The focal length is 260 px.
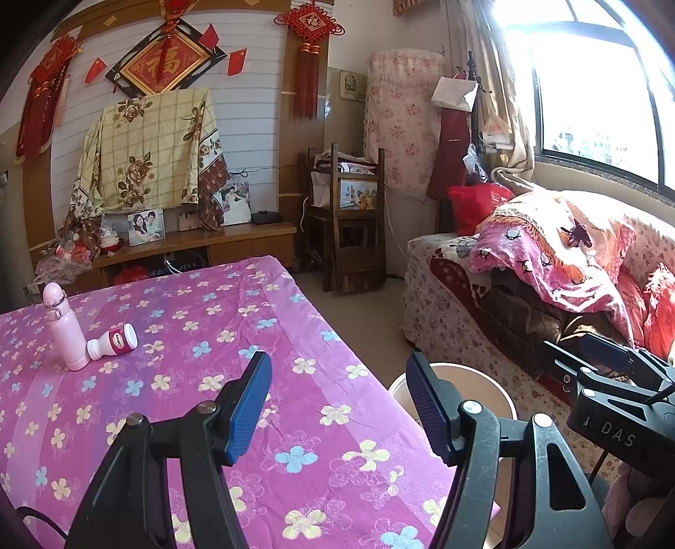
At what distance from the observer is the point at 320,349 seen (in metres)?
0.42

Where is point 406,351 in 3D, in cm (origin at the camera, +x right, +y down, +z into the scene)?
(30.9, 27.2, 109.3)

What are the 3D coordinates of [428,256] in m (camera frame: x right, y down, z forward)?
(0.327, -0.121, 0.881)

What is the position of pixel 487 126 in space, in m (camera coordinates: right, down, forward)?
(0.895, -0.972, 1.119)

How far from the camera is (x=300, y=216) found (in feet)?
5.85

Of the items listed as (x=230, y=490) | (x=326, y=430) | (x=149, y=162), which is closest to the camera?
(x=230, y=490)

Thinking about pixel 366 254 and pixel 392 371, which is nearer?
pixel 392 371

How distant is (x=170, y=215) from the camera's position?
1.37m

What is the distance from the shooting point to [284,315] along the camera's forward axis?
1.696 feet

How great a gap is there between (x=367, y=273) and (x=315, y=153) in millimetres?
881

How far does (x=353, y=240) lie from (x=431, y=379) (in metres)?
1.59

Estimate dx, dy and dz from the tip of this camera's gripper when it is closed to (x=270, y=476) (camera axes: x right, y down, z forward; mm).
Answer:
(-69, 159, 82)

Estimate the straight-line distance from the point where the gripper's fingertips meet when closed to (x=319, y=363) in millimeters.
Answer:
272

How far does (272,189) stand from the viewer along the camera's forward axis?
166.4 centimetres

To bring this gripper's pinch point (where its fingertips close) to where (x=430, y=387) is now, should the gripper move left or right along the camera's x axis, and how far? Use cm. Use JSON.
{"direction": "right", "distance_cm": 3.7}

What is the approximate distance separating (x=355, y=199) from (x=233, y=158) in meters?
0.85

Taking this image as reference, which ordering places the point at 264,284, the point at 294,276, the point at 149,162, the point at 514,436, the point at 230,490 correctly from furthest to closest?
the point at 294,276 → the point at 149,162 → the point at 264,284 → the point at 230,490 → the point at 514,436

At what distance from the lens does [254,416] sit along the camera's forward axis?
87 mm

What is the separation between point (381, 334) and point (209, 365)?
94.7 cm

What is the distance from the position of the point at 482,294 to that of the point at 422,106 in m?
1.37

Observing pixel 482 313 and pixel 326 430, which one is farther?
pixel 482 313

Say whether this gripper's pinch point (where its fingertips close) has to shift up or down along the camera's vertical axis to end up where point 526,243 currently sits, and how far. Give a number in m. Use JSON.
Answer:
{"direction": "up", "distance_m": 0.164}

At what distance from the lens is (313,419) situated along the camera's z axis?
291mm

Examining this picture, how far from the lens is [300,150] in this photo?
64.19 inches

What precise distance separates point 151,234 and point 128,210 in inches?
9.38

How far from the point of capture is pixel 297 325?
19.13 inches

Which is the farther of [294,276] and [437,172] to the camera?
[294,276]
